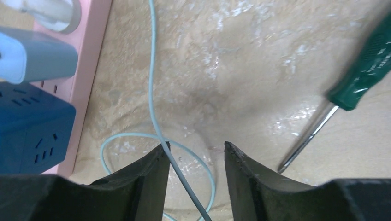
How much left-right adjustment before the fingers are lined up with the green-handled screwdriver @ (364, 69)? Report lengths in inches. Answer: right by 4.5 in
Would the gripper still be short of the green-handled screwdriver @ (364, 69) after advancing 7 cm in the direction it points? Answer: no
